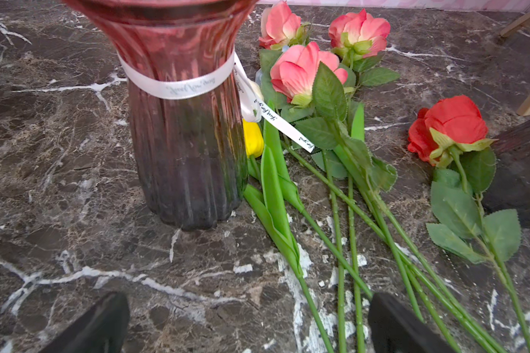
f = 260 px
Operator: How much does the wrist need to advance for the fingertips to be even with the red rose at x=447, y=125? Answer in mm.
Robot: 223mm.
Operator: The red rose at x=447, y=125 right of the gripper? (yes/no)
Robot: Yes.
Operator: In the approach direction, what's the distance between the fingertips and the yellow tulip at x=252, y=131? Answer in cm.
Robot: 20.5cm.
